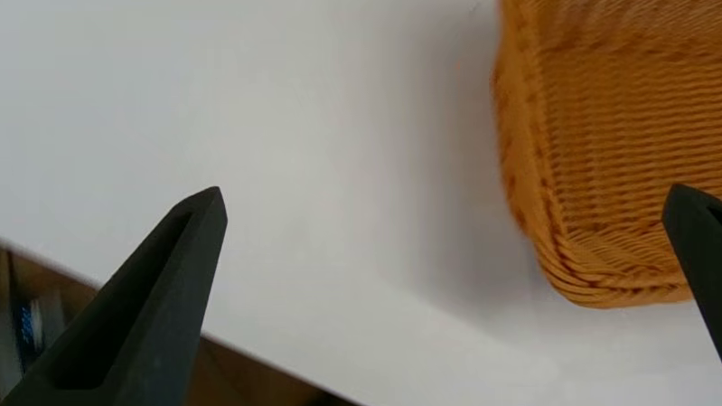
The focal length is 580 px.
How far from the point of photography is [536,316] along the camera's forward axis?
34.6 cm

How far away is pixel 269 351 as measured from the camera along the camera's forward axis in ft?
1.013

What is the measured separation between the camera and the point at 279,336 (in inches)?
12.24

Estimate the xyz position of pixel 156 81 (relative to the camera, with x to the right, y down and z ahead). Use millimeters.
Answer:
(-104, -62, 313)

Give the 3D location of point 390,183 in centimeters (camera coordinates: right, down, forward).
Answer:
(1.8, -1.1, 33.5)

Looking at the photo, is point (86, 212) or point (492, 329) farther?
point (492, 329)

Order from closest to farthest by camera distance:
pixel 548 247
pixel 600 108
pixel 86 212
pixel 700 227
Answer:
pixel 700 227 < pixel 548 247 < pixel 86 212 < pixel 600 108

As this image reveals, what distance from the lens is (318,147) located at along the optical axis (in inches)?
12.92

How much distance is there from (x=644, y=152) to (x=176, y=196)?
292 millimetres

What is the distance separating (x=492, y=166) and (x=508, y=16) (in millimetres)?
98

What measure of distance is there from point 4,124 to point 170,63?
82 millimetres

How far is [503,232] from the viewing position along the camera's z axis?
0.347 meters

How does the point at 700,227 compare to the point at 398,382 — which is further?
the point at 398,382

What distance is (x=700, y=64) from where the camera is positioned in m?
0.393

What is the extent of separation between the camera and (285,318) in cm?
31.3

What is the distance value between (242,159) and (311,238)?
0.055 metres

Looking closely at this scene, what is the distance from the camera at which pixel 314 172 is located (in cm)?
32.6

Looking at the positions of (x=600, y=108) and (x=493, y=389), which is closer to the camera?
(x=493, y=389)

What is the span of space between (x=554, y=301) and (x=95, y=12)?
30.1 centimetres

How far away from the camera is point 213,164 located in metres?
0.314

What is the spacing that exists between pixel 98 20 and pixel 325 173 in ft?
0.451

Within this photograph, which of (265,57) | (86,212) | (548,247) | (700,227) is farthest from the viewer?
(265,57)

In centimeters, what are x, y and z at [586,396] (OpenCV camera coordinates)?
(14.1, 12.1, 34.8)
